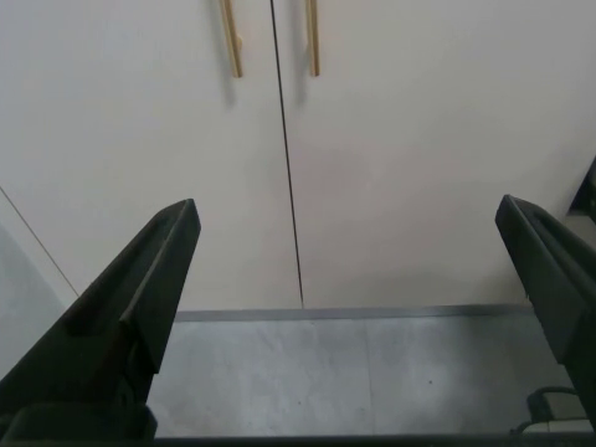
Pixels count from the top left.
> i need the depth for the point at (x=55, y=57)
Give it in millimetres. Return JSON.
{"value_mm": 430}
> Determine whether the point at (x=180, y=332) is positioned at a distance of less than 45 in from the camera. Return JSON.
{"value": true}
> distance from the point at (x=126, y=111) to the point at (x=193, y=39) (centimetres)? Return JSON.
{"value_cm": 12.1}
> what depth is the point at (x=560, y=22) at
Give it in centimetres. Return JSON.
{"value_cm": 38.8}
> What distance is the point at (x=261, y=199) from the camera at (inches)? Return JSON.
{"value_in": 21.7}
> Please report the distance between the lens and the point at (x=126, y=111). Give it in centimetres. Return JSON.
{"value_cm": 46.8}
